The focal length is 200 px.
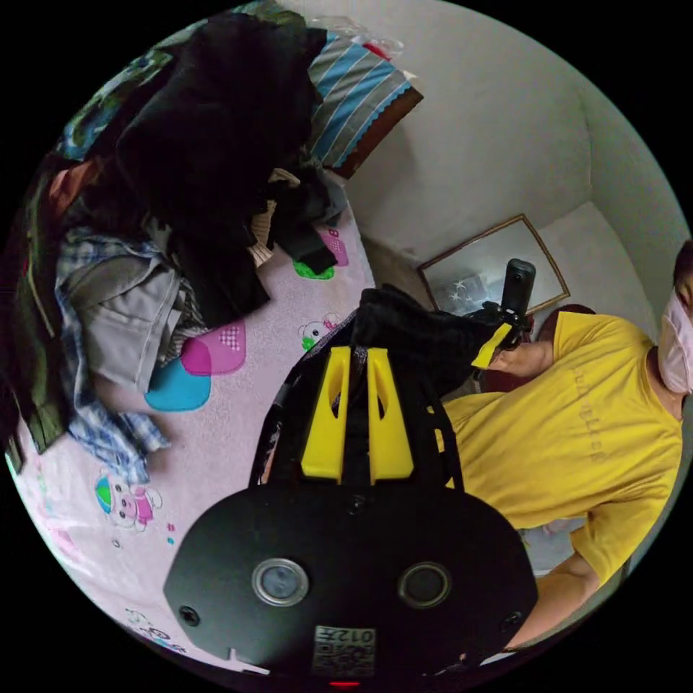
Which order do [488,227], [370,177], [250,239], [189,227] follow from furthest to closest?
[488,227] > [370,177] > [250,239] > [189,227]

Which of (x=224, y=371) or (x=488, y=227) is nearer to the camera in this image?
(x=224, y=371)

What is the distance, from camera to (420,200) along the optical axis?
1.48 metres

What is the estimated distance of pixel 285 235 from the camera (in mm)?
419

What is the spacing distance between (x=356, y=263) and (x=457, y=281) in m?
2.26

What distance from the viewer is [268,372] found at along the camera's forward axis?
0.33m

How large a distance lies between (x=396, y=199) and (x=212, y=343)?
1.89 m

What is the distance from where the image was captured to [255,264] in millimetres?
338

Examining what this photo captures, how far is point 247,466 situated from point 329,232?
0.60 meters

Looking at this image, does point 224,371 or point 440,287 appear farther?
point 440,287

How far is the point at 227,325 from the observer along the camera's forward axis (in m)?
0.31

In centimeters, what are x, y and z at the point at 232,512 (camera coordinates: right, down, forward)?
(-3.4, 4.6, 4.2)

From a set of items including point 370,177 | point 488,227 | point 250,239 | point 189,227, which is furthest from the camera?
point 488,227

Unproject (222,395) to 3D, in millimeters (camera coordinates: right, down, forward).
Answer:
(-196, 65, 275)

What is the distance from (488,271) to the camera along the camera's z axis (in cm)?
207.4

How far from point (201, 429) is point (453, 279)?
2765 mm

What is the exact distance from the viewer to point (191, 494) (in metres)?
0.19

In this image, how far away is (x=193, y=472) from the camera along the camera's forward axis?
20.9cm

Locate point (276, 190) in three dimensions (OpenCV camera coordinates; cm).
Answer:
(-15.6, -34.5, 33.5)

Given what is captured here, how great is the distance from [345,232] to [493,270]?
2420 mm

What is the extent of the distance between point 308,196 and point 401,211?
5.318 ft

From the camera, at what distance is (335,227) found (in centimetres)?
55.3

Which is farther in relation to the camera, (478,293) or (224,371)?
(478,293)
